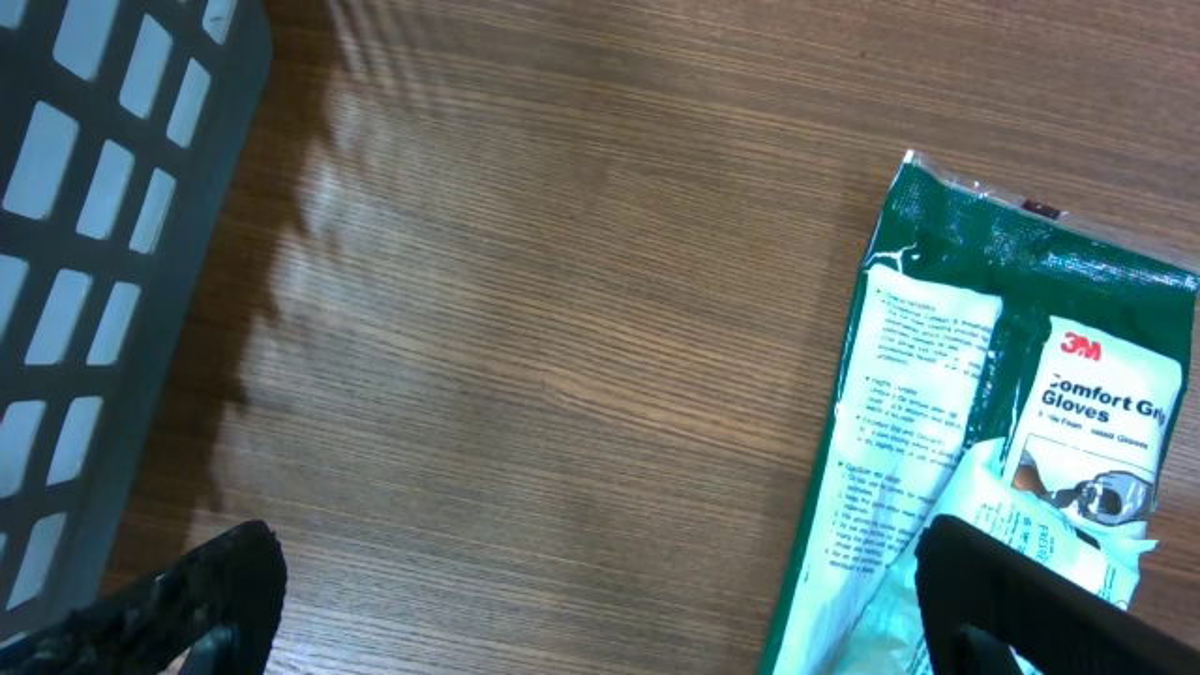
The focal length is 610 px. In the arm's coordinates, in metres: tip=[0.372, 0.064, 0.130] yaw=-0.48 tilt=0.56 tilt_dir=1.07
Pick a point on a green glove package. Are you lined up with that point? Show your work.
Green glove package: pixel (1019, 347)
Going straight down, the gripper lands at: (594, 463)
Gap right in the image ≈ 0.162 m
Gap up in the image ≈ 0.046 m
Image right, in the arm's axes = (cos(yaw), sin(yaw)) = (cos(-0.48), sin(-0.48)) = (0.887, -0.462)
Image up, in the arm's axes = (-sin(yaw), cos(yaw)) = (0.462, 0.887)
Move = gap right × image right + gap up × image up = 0.162 × (0.887, -0.462) + 0.046 × (0.462, 0.887) = (0.165, -0.034) m
New position = tip + move = (0.372, 0.064) + (0.165, -0.034) = (0.537, 0.030) m
Length of the move = √(0.165² + (-0.034)²) = 0.168 m
Lined up (within 0.02 m)? 0.168 ≥ 0.02, so no
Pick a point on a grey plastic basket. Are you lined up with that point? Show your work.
Grey plastic basket: pixel (132, 74)
Going straight down, the gripper lands at: (594, 463)
Gap right in the image ≈ -0.129 m
Gap up in the image ≈ 0.111 m
Image right, in the arm's axes = (cos(yaw), sin(yaw)) = (cos(-0.48), sin(-0.48)) = (0.887, -0.462)
Image up, in the arm's axes = (-sin(yaw), cos(yaw)) = (0.462, 0.887)
Move = gap right × image right + gap up × image up = -0.129 × (0.887, -0.462) + 0.111 × (0.462, 0.887) = (-0.063, 0.158) m
New position = tip + move = (0.372, 0.064) + (-0.063, 0.158) = (0.309, 0.222) m
Length of the move = √((-0.063)² + 0.158²) = 0.170 m
Lined up (within 0.02 m)? 0.170 ≥ 0.02, so no
